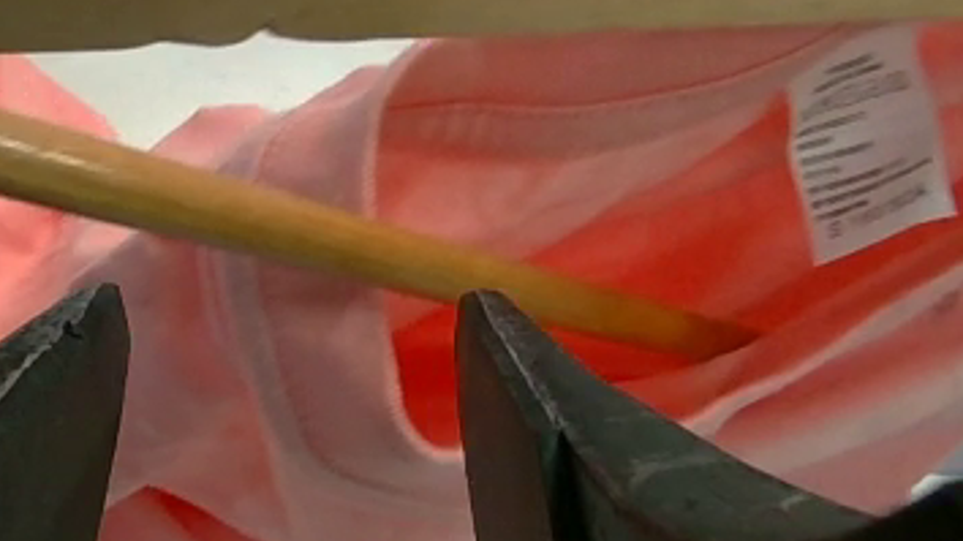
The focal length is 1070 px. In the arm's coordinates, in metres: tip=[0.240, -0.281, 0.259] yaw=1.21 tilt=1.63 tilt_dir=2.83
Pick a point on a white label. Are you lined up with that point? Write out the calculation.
White label: at (869, 145)
Spot straight below the gripper: (286, 309)
Error right in the picture ≈ 0.066 m
Error up in the picture ≈ 0.031 m
Picture right, in the arm's axes = (cos(yaw), sin(yaw)) = (cos(1.21), sin(1.21)) = (0.353, 0.936)
Picture up, in the arm's axes = (-sin(yaw), cos(yaw)) = (-0.936, 0.353)
Move = error right × picture right + error up × picture up = 0.066 × (0.353, 0.936) + 0.031 × (-0.936, 0.353) = (-0.006, 0.073) m
Goal = tip + move = (0.240, -0.281) + (-0.006, 0.073) = (0.234, -0.208) m
Distance to move = √((-0.006)² + 0.073²) = 0.073 m
Lined up (within 0.02 m)? 0.073 ≥ 0.02, so no
